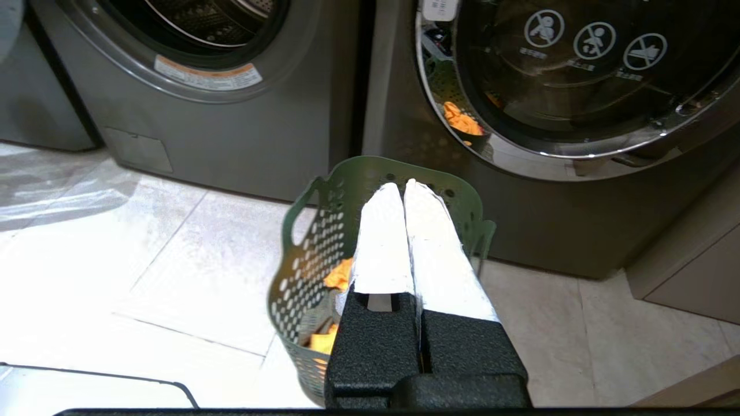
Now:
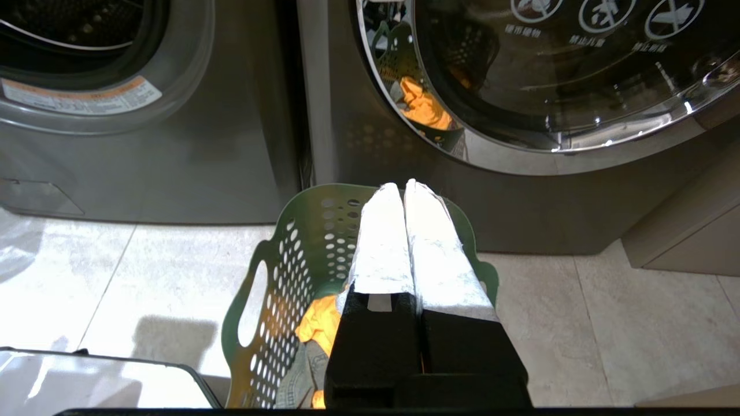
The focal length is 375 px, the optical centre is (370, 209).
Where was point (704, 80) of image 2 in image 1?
[676, 111]
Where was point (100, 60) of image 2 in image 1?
[225, 50]
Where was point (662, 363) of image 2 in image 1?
[652, 382]
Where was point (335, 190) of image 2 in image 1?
[377, 163]
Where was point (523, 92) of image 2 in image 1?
[533, 104]
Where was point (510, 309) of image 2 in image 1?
[512, 311]
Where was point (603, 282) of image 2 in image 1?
[603, 305]
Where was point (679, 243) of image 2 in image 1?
[675, 274]
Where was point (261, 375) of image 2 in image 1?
[297, 285]
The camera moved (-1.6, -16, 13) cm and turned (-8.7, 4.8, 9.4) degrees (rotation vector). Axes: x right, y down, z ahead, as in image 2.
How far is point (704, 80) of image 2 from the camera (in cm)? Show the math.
In image 1: (676, 111)
Lens distortion: small
Without the rotation = (676, 111) rotated by (8.7, -4.8, -9.4) degrees = (619, 8)
Parallax in x = 619 - 704 = -85 px
Pixels from centre = 619 - 370 = 249 px
Depth = (focal length * move right - pixels from centre * move ahead) / parallax = (375 * (-1.6) - 249 * 13) / (-85) = (-600 - 3237) / (-85) = -3837 / (-85) = 45.1 cm
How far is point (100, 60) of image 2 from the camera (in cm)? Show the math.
In image 1: (225, 50)
Lens distortion: small
Without the rotation = (225, 50) rotated by (8.7, -4.8, -9.4) degrees = (142, 2)
Parallax in y = 2 - 60 = -58 px
Pixels from centre = 2 - 209 = -207 px
Depth = (focal length * move down - pixels from centre * move ahead) / parallax = (375 * (-16) - (-207) * 13) / (-58) = (-6000 - (-2691)) / (-58) = -3309 / (-58) = 57.1 cm
